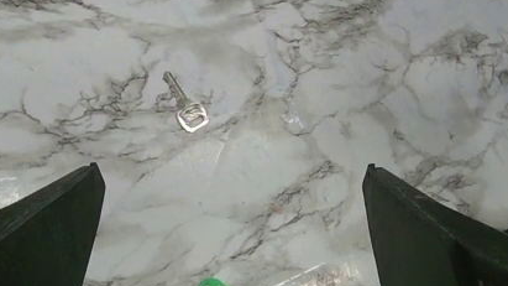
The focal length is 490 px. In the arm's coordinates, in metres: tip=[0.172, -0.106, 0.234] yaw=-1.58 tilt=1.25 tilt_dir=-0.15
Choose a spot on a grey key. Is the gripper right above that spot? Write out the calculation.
Grey key: pixel (186, 105)
Where the gripper would land: (121, 245)
Offset right in the image ≈ 0.041 m
Offset up in the image ≈ 0.111 m
Image right, in the arm's axes = (cos(yaw), sin(yaw)) = (cos(-1.58), sin(-1.58)) = (-0.009, -1.000)
Image up, in the arm's axes = (-sin(yaw), cos(yaw)) = (1.000, -0.009)
Move = offset right × image right + offset up × image up = 0.041 × (-0.009, -1.000) + 0.111 × (1.000, -0.009) = (0.111, -0.042) m
Target = tip + move = (0.172, -0.106) + (0.111, -0.042) = (0.283, -0.148) m
Length of the move = √(0.111² + (-0.042)²) = 0.119 m
Lined up (within 0.02 m)? 0.119 ≥ 0.02, so no
